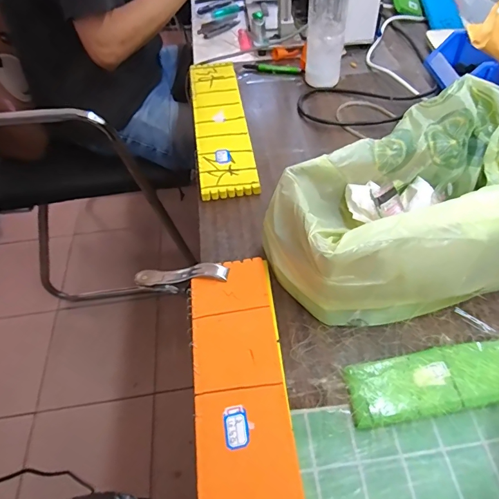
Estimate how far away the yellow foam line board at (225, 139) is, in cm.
63.6
